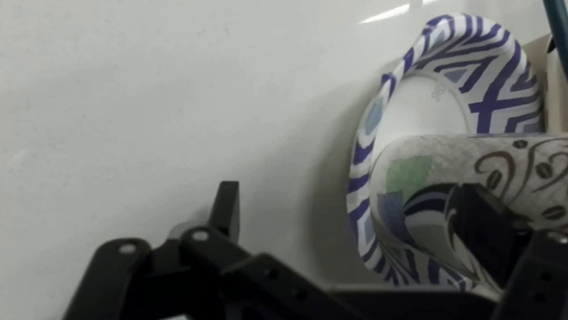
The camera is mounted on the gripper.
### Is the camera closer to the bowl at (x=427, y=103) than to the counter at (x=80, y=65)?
No.

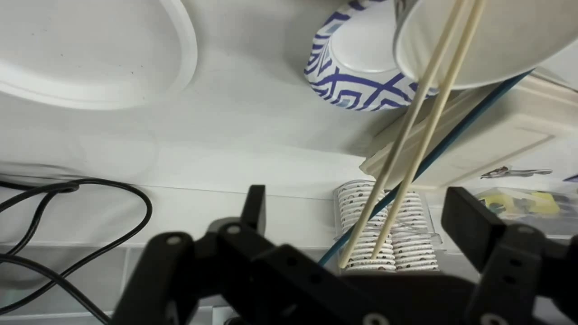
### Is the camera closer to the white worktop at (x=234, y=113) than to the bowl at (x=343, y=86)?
No.

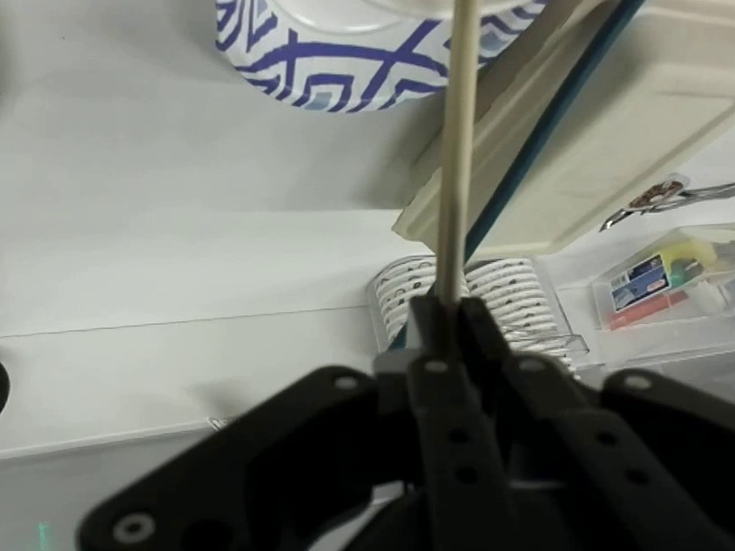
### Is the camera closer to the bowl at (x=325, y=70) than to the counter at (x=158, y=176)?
Yes.

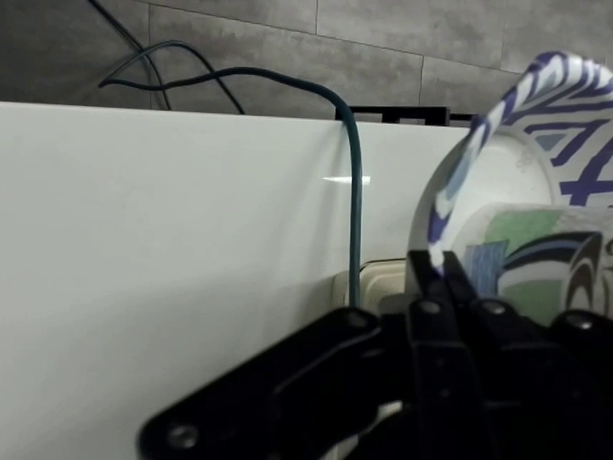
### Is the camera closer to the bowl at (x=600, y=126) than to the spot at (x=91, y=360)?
Yes.

